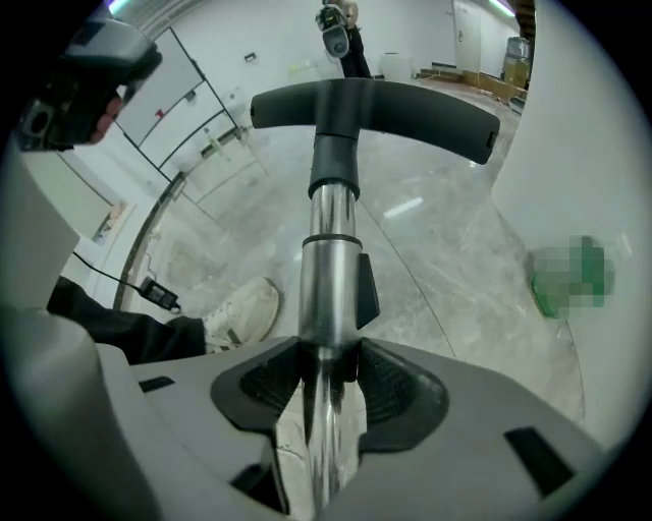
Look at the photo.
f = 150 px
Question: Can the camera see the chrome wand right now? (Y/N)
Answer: Y.

